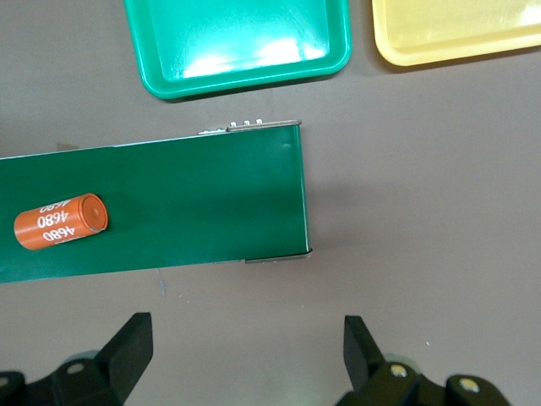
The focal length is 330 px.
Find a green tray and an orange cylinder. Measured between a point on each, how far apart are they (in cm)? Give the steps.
Green tray: pixel (211, 46), depth ≈ 40.1 cm
Orange cylinder: pixel (66, 220), depth ≈ 33.9 cm
Offset in the image plane ≈ 25.4 cm
Depth offset = 40.1 - 33.9 = 6.2 cm
Straight-line distance = √(offset in the image plane² + depth offset²) = √(25.4² + 6.2²) = 26.1 cm
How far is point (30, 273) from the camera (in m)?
0.393
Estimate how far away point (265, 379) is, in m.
0.518
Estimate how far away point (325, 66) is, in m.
0.388
